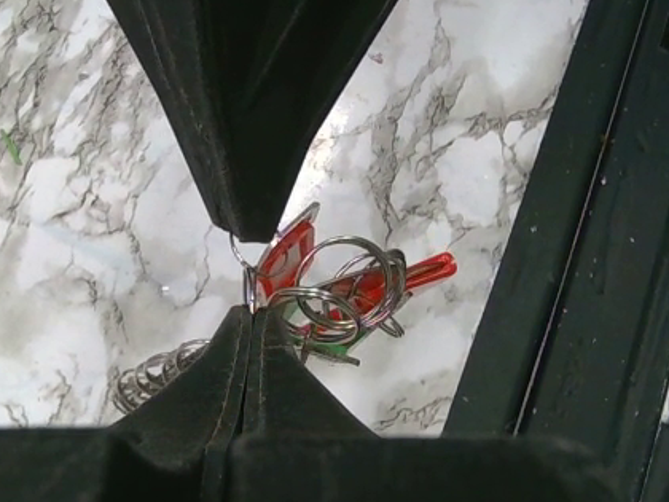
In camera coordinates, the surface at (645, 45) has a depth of 395 mm.
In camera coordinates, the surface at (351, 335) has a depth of 152 mm.
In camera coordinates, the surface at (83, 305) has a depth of 338 mm.
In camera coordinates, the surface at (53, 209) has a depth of 353 mm.
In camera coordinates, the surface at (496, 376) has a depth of 340 mm.
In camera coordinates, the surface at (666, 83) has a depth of 387 mm.
